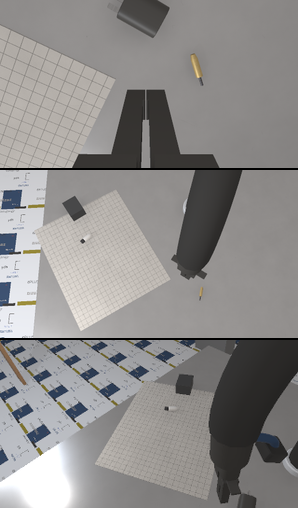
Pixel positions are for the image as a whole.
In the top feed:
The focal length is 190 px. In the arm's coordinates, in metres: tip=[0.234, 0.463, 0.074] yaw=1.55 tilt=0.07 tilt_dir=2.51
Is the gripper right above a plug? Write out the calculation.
Plug: at (196, 67)
Spot straight below the gripper: (142, 69)
Offset right in the image ≈ 0.071 m
Offset up in the image ≈ 0.004 m
Image right, in the arm's axes = (cos(yaw), sin(yaw)) = (cos(1.55), sin(1.55)) = (0.021, 1.000)
Image up, in the arm's axes = (-sin(yaw), cos(yaw)) = (-1.000, 0.021)
Move = offset right * image right + offset up * image up = 0.071 * (0.021, 1.000) + 0.004 * (-1.000, 0.021) = (-0.003, 0.071) m
New position = tip + move = (0.234, 0.463) + (-0.003, 0.071) = (0.231, 0.534) m
Distance to move = sqrt((-0.003)^2 + 0.071^2) = 0.071 m
Lined up (within 0.02 m)? 0.071 >= 0.02, so no
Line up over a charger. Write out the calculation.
Charger: at (140, 10)
Spot straight below the gripper: (142, 69)
Offset right in the image ≈ -0.005 m
Offset up in the image ≈ 0.073 m
Image right, in the arm's axes = (cos(yaw), sin(yaw)) = (cos(1.55), sin(1.55)) = (0.021, 1.000)
Image up, in the arm's axes = (-sin(yaw), cos(yaw)) = (-1.000, 0.021)
Move = offset right * image right + offset up * image up = -0.005 * (0.021, 1.000) + 0.073 * (-1.000, 0.021) = (-0.073, -0.003) m
New position = tip + move = (0.234, 0.463) + (-0.073, -0.003) = (0.161, 0.460) m
Distance to move = sqrt((-0.073)^2 + (-0.003)^2) = 0.073 m
Lined up before moving (within 0.02 m)? 0.073 >= 0.02, so no
